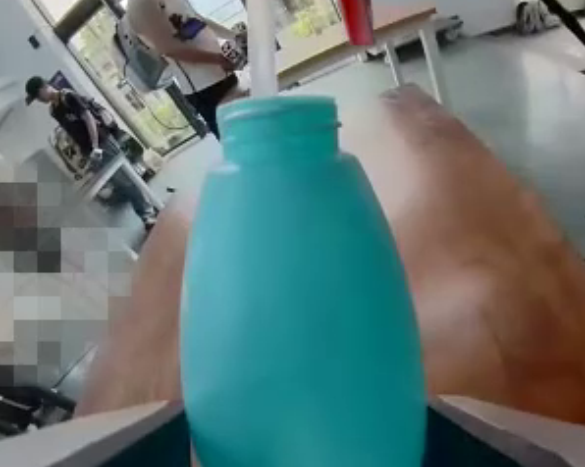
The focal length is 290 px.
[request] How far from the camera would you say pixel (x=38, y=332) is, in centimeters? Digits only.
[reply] 252
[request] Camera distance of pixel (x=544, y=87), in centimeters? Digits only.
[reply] 173
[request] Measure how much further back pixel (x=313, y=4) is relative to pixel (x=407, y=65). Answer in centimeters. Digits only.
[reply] 50
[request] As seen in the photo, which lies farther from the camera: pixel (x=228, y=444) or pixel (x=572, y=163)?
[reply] pixel (x=572, y=163)
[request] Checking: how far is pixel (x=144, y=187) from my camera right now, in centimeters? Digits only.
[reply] 263
